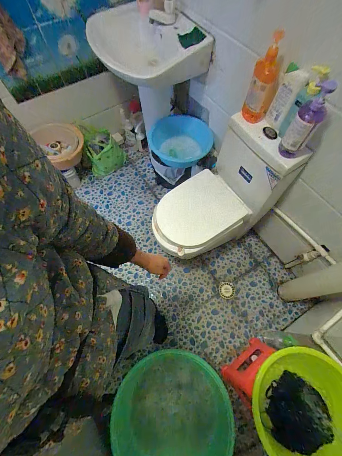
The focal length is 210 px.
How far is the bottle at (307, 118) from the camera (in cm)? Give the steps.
Endpoints: (334, 81), (281, 155)
Physical size ≈ 30.8 cm
Apparent size = √((334 - 281)² + (155 - 81)²) = 91 px
Distance = focal length × physical size / apparent size = 210 × 30.8 / 91 = 71.1 cm
